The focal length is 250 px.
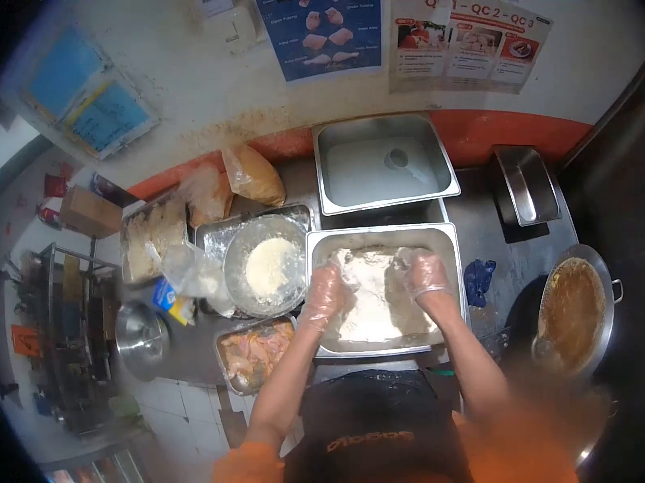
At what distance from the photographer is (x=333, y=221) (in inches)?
28.66

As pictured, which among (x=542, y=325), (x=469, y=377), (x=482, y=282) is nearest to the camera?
(x=469, y=377)

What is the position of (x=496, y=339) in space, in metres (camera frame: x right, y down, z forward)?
(0.570, 0.331, 0.626)

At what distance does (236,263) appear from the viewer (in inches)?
25.27

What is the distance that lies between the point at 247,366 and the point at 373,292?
393mm

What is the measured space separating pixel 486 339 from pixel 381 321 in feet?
1.324

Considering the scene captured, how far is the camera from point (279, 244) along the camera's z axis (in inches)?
26.40

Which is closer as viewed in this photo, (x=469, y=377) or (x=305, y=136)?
(x=469, y=377)

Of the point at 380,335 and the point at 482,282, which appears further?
the point at 482,282

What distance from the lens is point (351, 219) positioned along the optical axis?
0.721 metres

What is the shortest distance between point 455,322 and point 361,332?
242mm

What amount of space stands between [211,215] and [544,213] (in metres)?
1.206

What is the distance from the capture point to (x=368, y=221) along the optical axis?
713 mm

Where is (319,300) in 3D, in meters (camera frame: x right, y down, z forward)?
(-0.006, 0.101, 0.415)

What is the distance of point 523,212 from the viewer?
777 mm

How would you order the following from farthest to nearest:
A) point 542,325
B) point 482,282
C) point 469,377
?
1. point 482,282
2. point 542,325
3. point 469,377

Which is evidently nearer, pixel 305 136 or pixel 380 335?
pixel 380 335

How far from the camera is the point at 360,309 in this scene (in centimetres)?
56.7

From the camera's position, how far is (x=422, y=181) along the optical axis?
1.965 feet

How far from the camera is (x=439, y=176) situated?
59.2 centimetres

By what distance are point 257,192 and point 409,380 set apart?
23.16 inches

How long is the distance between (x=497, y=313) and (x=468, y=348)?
534 millimetres

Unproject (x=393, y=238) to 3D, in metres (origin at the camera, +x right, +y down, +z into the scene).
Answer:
(0.168, -0.008, 0.566)
